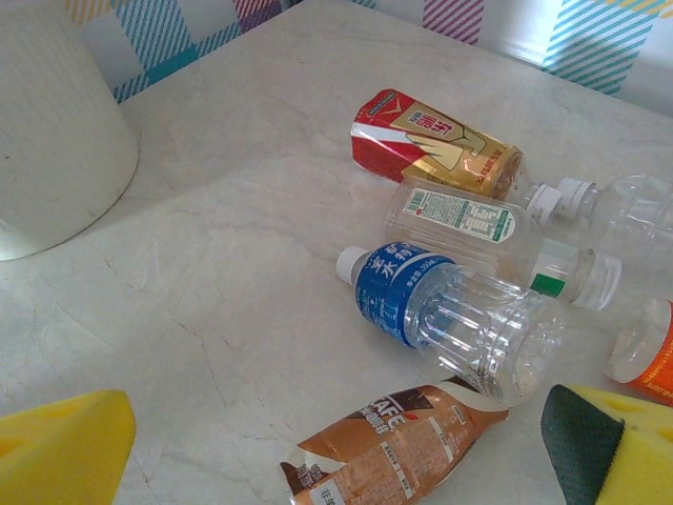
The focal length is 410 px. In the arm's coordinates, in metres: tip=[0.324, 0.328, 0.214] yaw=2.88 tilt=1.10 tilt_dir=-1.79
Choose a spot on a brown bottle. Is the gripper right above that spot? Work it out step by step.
Brown bottle: pixel (389, 447)
Where the gripper would land: (362, 492)
Offset right in the picture ≈ 0.015 m
Offset up in the picture ≈ 0.021 m
Picture right, in the arm's axes = (cos(yaw), sin(yaw)) = (cos(2.88), sin(2.88)) = (-0.966, 0.259)
Picture up, in the arm's axes = (-sin(yaw), cos(yaw)) = (-0.259, -0.966)
Move = offset right · picture right + offset up · picture up = 0.015 · (-0.966, 0.259) + 0.021 · (-0.259, -0.966) = (-0.020, -0.016) m
New position = tip + move = (0.324, 0.328) + (-0.020, -0.016) = (0.304, 0.312) m
Length of the move = √((-0.020)² + (-0.016)²) = 0.026 m
Lined up (within 0.02 m)? 0.026 ≥ 0.02, so no
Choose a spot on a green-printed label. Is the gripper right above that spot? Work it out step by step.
Green-printed label: pixel (463, 221)
Where the gripper would land: (362, 492)
Offset right in the picture ≈ 0.079 m
Offset up in the picture ≈ 0.166 m
Picture right, in the arm's axes = (cos(yaw), sin(yaw)) = (cos(2.88), sin(2.88)) = (-0.966, 0.259)
Picture up, in the arm's axes = (-sin(yaw), cos(yaw)) = (-0.259, -0.966)
Move = offset right · picture right + offset up · picture up = 0.079 · (-0.966, 0.259) + 0.166 · (-0.259, -0.966) = (-0.119, -0.140) m
New position = tip + move = (0.324, 0.328) + (-0.119, -0.140) = (0.205, 0.188) m
Length of the move = √((-0.119)² + (-0.140)²) = 0.184 m
Lined up (within 0.02 m)? 0.184 ≥ 0.02, so no
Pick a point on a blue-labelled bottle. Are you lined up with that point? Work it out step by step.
Blue-labelled bottle: pixel (452, 310)
Where the gripper would land: (362, 492)
Offset right in the picture ≈ 0.056 m
Offset up in the picture ≈ 0.088 m
Picture right, in the arm's axes = (cos(yaw), sin(yaw)) = (cos(2.88), sin(2.88)) = (-0.966, 0.259)
Picture up, in the arm's axes = (-sin(yaw), cos(yaw)) = (-0.259, -0.966)
Move = offset right · picture right + offset up · picture up = 0.056 · (-0.966, 0.259) + 0.088 · (-0.259, -0.966) = (-0.077, -0.071) m
New position = tip + move = (0.324, 0.328) + (-0.077, -0.071) = (0.247, 0.257) m
Length of the move = √((-0.077)² + (-0.071)²) = 0.105 m
Lined up (within 0.02 m)? 0.105 ≥ 0.02, so no
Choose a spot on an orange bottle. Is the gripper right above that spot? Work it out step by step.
Orange bottle: pixel (647, 358)
Where the gripper would land: (362, 492)
Offset right in the picture ≈ 0.162 m
Offset up in the picture ≈ 0.063 m
Picture right, in the arm's axes = (cos(yaw), sin(yaw)) = (cos(2.88), sin(2.88)) = (-0.966, 0.259)
Picture up, in the arm's axes = (-sin(yaw), cos(yaw)) = (-0.259, -0.966)
Move = offset right · picture right + offset up · picture up = 0.162 · (-0.966, 0.259) + 0.063 · (-0.259, -0.966) = (-0.173, -0.019) m
New position = tip + move = (0.324, 0.328) + (-0.173, -0.019) = (0.151, 0.309) m
Length of the move = √((-0.173)² + (-0.019)²) = 0.174 m
Lined up (within 0.02 m)? 0.174 ≥ 0.02, so no
